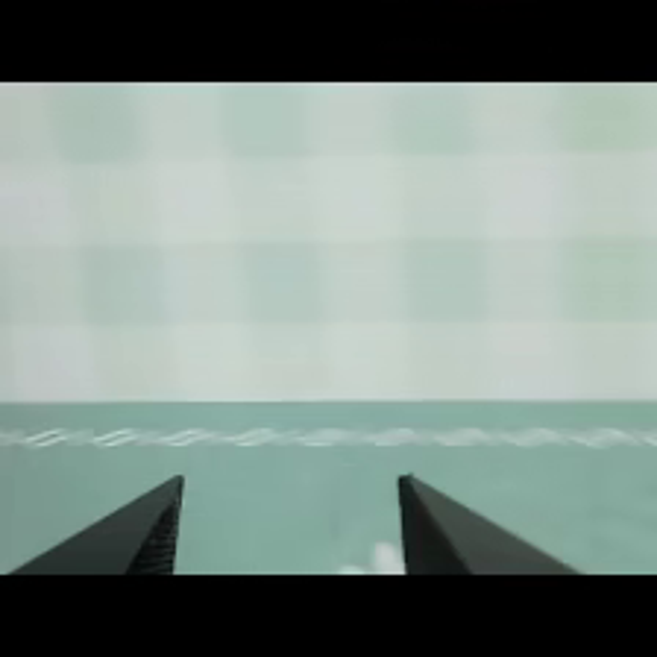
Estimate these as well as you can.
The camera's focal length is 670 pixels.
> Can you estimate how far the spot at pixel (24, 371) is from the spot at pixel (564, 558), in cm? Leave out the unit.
29.5
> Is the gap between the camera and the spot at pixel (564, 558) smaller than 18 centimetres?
no
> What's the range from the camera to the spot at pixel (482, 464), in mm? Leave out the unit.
347
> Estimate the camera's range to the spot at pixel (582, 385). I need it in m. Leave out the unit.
0.342
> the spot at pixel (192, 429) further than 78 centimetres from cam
no
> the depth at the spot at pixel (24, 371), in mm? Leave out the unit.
343
